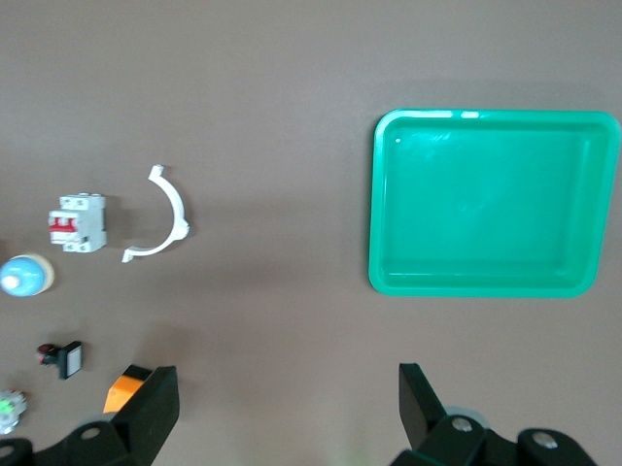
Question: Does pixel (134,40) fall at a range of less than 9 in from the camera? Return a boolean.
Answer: false

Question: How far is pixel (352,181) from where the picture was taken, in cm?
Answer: 54

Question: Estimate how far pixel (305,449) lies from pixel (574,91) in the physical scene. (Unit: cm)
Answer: 69

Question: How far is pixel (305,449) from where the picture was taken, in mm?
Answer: 639

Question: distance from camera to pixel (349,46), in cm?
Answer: 51

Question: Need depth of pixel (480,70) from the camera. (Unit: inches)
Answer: 20

